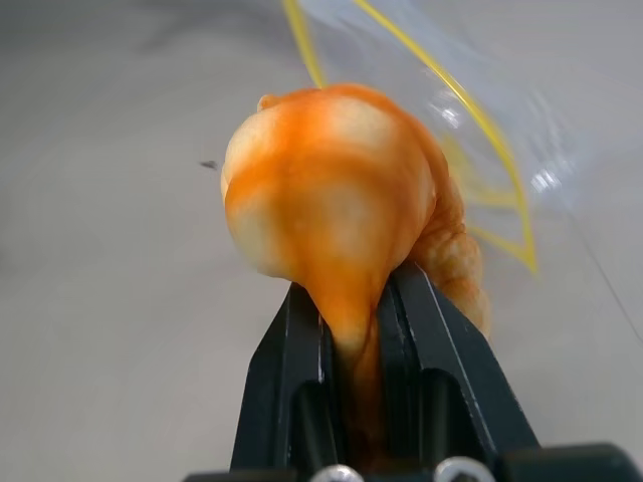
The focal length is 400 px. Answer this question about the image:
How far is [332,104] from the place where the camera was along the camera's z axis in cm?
7.0

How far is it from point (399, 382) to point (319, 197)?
0.102 ft

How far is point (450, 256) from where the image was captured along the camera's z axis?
10.0 centimetres

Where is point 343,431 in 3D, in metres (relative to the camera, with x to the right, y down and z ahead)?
(0.004, 0.030, 0.063)

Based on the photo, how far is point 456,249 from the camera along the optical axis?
0.101m

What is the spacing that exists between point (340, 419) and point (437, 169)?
0.055 metres

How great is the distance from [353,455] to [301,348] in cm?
2.0

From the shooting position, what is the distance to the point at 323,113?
68mm

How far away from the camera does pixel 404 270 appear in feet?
0.250

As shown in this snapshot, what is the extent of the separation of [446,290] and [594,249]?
17.9cm

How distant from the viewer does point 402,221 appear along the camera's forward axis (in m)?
0.070

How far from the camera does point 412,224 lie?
0.073 metres

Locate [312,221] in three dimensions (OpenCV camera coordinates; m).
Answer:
(-0.001, -0.003, 0.063)

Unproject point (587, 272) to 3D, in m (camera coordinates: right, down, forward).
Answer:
(0.151, 0.017, 0.220)

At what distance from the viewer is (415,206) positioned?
0.240 feet

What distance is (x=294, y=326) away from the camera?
0.065 metres

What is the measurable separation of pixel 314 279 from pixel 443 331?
2.2 cm
